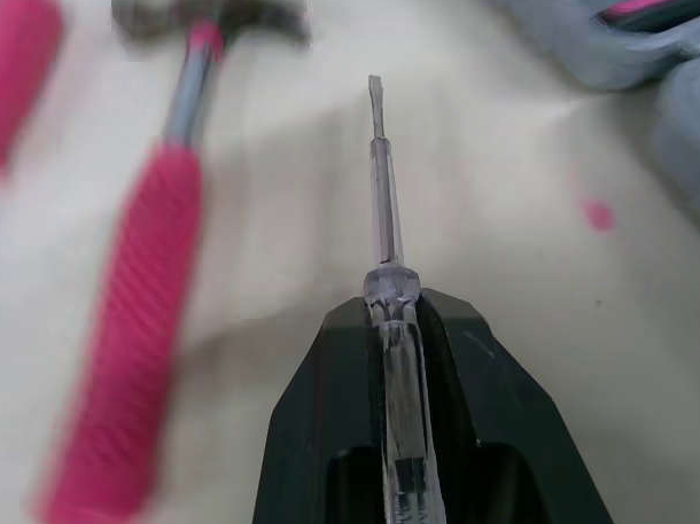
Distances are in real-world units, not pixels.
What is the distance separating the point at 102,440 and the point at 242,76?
0.388 feet

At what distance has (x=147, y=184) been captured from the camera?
0.414 feet

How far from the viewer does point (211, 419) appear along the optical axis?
0.345ft

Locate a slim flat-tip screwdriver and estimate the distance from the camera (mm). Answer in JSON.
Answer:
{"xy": [380, 184], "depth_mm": 114}

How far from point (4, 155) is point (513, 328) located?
171 mm

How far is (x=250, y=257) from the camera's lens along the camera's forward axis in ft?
0.405

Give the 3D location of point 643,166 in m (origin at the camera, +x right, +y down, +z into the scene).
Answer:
(0.077, -0.025, 0.118)

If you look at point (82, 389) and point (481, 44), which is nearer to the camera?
point (82, 389)

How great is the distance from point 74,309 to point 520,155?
0.129 metres

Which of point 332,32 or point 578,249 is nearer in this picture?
point 578,249

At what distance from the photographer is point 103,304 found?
0.368ft

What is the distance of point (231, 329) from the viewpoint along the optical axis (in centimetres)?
11.5

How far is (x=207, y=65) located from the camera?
155 millimetres

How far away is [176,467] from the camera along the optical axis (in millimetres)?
101

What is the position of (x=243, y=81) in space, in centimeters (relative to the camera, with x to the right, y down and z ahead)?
(-3.6, -6.1, 15.3)

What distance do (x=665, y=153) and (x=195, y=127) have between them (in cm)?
13.3

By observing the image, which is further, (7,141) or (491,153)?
(7,141)

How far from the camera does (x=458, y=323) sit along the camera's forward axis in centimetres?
7.8
